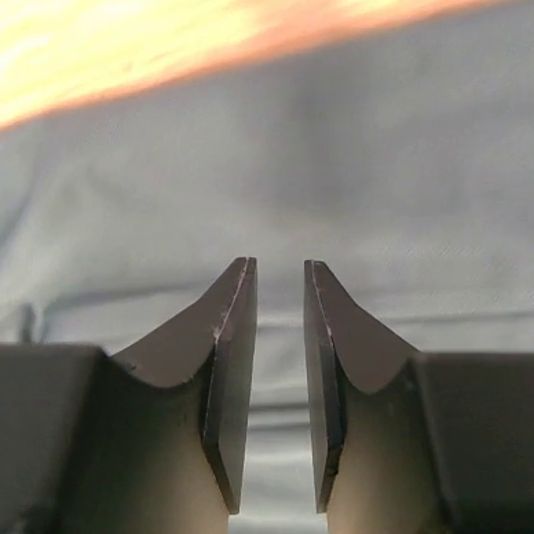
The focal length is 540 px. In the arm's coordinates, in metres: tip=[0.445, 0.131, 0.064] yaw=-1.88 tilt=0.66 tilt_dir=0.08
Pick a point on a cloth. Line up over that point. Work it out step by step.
Cloth: at (503, 171)
Where the gripper would land: (316, 224)
Error right in the picture ≈ 0.060 m
Error up in the picture ≈ 0.023 m
Picture right, in the arm's axes = (cos(yaw), sin(yaw)) = (cos(-1.88), sin(-1.88)) = (-0.304, -0.953)
Picture up, in the arm's axes = (-sin(yaw), cos(yaw)) = (0.953, -0.304)
Move = error right * picture right + error up * picture up = 0.060 * (-0.304, -0.953) + 0.023 * (0.953, -0.304) = (0.004, -0.064) m
New position = tip + move = (0.445, 0.131) + (0.004, -0.064) = (0.449, 0.067) m
Length of the move = sqrt(0.004^2 + (-0.064)^2) = 0.064 m
Lined up to begin with (within 0.02 m)? 0.064 >= 0.02, so no
